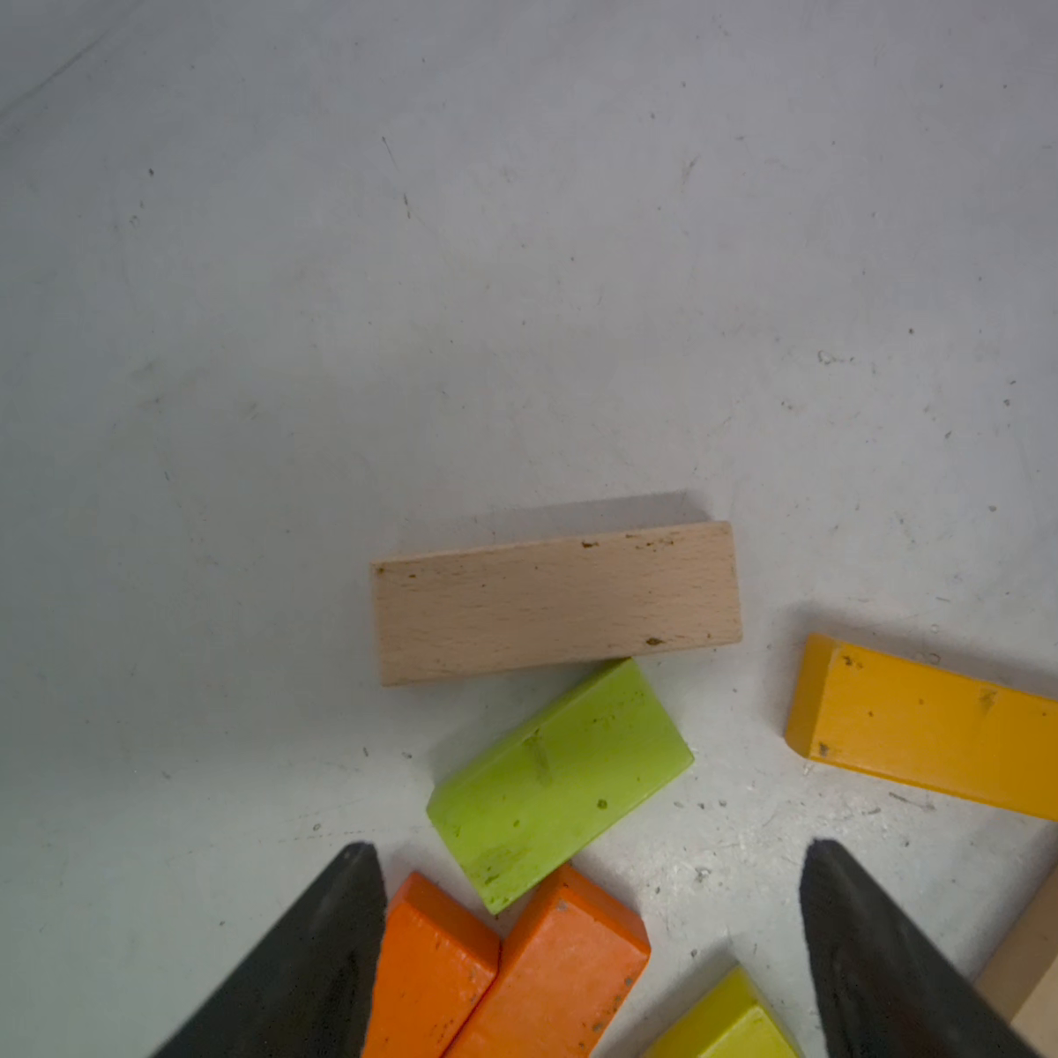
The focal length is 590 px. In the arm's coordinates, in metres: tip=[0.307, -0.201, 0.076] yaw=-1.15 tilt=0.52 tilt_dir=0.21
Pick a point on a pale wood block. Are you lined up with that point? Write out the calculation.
Pale wood block: pixel (553, 599)
Where the gripper would land: (553, 761)
Offset right in the image ≈ 0.000 m
Offset up in the image ≈ 0.037 m
Image right, in the arm's axes = (cos(yaw), sin(yaw)) = (cos(-1.15), sin(-1.15)) = (0.408, -0.913)
Image up, in the arm's axes = (-sin(yaw), cos(yaw)) = (0.913, 0.408)
Move = offset right × image right + offset up × image up = 0.000 × (0.408, -0.913) + 0.037 × (0.913, 0.408) = (0.034, 0.015) m
Goal = tip + move = (0.307, -0.201) + (0.034, 0.015) = (0.341, -0.186) m
Distance to move = √(0.034² + 0.015²) = 0.037 m
Lined up (within 0.02 m)? 0.037 ≥ 0.02, so no
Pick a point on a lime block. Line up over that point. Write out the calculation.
Lime block: pixel (557, 784)
Where the gripper would land: (553, 761)
Offset right in the image ≈ 0.001 m
Offset up in the image ≈ -0.005 m
Image right, in the arm's axes = (cos(yaw), sin(yaw)) = (cos(-1.15), sin(-1.15)) = (0.408, -0.913)
Image up, in the arm's axes = (-sin(yaw), cos(yaw)) = (0.913, 0.408)
Move = offset right × image right + offset up × image up = 0.001 × (0.408, -0.913) + (-0.005) × (0.913, 0.408) = (-0.004, -0.003) m
Goal = tip + move = (0.307, -0.201) + (-0.004, -0.003) = (0.303, -0.204) m
Distance to move = √((-0.004)² + (-0.003)²) = 0.005 m
Lined up before moving (within 0.02 m)? 0.005 < 0.02, so yes
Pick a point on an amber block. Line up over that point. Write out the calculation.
Amber block: pixel (962, 733)
Where the gripper would land: (553, 761)
Offset right in the image ≈ 0.105 m
Offset up in the image ≈ 0.005 m
Image right, in the arm's axes = (cos(yaw), sin(yaw)) = (cos(-1.15), sin(-1.15)) = (0.408, -0.913)
Image up, in the arm's axes = (-sin(yaw), cos(yaw)) = (0.913, 0.408)
Move = offset right × image right + offset up × image up = 0.105 × (0.408, -0.913) + 0.005 × (0.913, 0.408) = (0.047, -0.094) m
Goal = tip + move = (0.307, -0.201) + (0.047, -0.094) = (0.354, -0.295) m
Distance to move = √(0.047² + (-0.094)²) = 0.105 m
Lined up before moving (within 0.02 m)? 0.105 ≥ 0.02, so no
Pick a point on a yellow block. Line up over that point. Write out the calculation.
Yellow block: pixel (727, 1020)
Where the gripper would land: (553, 761)
Offset right in the image ≈ 0.044 m
Offset up in the image ≈ -0.063 m
Image right, in the arm's axes = (cos(yaw), sin(yaw)) = (cos(-1.15), sin(-1.15)) = (0.408, -0.913)
Image up, in the arm's axes = (-sin(yaw), cos(yaw)) = (0.913, 0.408)
Move = offset right × image right + offset up × image up = 0.044 × (0.408, -0.913) + (-0.063) × (0.913, 0.408) = (-0.040, -0.066) m
Goal = tip + move = (0.307, -0.201) + (-0.040, -0.066) = (0.267, -0.267) m
Distance to move = √((-0.040)² + (-0.066)²) = 0.077 m
Lined up before moving (within 0.02 m)? 0.077 ≥ 0.02, so no
